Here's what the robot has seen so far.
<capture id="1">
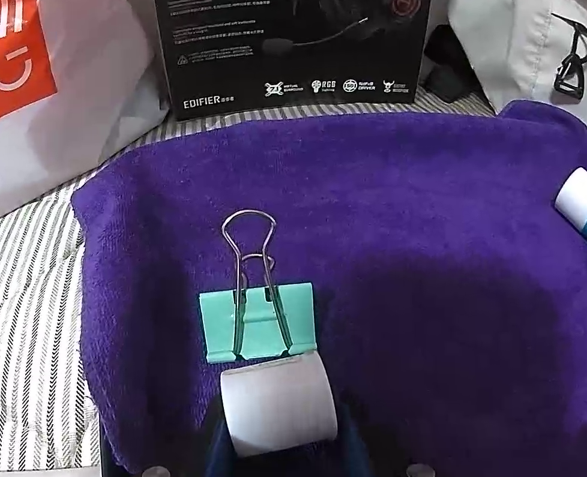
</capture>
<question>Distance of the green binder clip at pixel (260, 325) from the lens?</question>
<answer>129mm</answer>
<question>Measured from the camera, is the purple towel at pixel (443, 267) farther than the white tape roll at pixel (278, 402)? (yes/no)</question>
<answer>Yes</answer>
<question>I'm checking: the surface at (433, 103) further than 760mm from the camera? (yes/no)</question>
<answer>No</answer>
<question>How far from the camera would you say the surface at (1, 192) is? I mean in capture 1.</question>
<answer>195mm</answer>
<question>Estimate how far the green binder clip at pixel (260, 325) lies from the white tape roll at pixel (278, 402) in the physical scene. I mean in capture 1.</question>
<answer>37mm</answer>
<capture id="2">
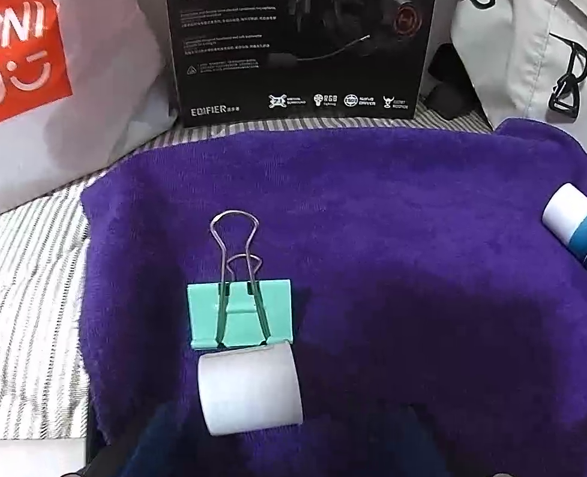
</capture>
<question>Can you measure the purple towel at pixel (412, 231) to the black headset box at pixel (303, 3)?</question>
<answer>191mm</answer>
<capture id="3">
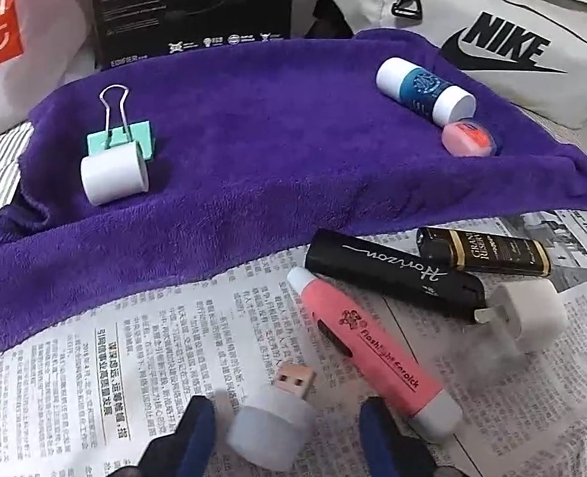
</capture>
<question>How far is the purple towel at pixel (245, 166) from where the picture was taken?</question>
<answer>208mm</answer>
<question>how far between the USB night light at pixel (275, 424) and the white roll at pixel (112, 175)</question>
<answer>144mm</answer>
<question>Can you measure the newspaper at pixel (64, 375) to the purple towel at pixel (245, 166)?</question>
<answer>144mm</answer>
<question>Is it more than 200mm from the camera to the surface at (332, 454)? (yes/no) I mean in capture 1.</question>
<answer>No</answer>
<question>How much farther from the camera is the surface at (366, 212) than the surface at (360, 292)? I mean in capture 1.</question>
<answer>37mm</answer>
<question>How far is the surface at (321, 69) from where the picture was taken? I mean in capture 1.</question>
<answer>276mm</answer>
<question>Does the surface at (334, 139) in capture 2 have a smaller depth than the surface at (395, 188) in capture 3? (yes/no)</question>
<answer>No</answer>
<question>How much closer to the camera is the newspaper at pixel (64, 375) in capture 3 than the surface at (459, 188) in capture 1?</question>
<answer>88mm</answer>
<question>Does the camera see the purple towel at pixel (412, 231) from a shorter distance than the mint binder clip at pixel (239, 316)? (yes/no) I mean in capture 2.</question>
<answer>No</answer>
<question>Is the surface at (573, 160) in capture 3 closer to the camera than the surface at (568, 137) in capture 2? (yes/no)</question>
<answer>Yes</answer>
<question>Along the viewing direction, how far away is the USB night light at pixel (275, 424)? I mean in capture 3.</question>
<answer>99mm</answer>
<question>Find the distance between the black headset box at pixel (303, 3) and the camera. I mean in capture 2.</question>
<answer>241mm</answer>
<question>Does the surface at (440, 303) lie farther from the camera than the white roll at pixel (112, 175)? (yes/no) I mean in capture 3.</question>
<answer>No</answer>
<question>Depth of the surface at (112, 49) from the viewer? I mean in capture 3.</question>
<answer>326mm</answer>
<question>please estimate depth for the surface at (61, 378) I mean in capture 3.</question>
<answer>120mm</answer>
